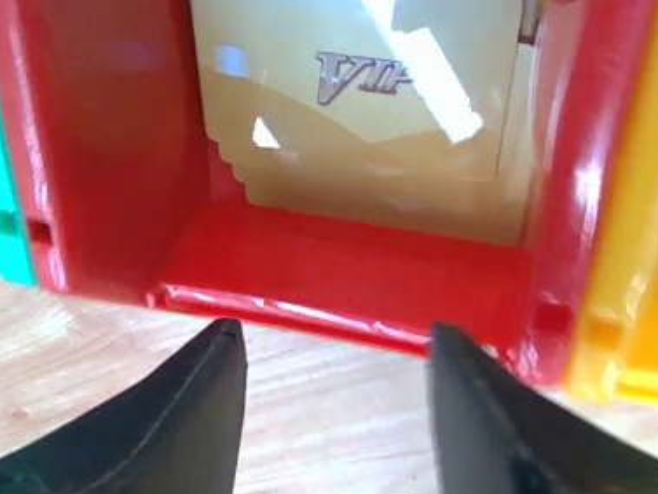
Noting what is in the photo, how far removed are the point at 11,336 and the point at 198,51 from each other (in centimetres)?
16.8

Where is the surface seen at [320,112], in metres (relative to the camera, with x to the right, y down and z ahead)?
(-0.002, -0.038, 0.211)

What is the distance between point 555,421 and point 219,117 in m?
0.154

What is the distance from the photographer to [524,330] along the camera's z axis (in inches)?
5.84

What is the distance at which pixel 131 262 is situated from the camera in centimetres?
19.9

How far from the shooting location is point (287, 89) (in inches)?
8.24

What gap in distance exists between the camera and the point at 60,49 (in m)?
0.154

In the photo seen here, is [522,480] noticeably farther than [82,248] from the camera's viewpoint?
No

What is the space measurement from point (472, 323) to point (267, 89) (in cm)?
8.6

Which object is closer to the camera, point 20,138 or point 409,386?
point 20,138

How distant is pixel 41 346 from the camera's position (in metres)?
0.310

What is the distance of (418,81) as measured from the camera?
198 mm

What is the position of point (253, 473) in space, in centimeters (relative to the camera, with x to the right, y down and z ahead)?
(-3.1, 9.5, 31.5)

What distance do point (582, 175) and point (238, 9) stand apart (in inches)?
4.34

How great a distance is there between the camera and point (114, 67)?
0.574ft

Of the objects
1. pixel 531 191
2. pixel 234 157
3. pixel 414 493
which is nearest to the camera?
pixel 531 191

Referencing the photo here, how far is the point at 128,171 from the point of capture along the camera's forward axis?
18.9cm

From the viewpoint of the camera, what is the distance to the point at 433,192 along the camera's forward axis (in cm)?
21.7

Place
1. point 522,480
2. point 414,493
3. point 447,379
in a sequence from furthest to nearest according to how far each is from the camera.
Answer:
1. point 414,493
2. point 447,379
3. point 522,480

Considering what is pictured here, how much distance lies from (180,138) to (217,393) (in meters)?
0.118

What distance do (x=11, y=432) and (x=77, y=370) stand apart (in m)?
0.064

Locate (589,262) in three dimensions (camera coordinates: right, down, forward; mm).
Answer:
(47, 3, 134)

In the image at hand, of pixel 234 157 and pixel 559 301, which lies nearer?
pixel 559 301
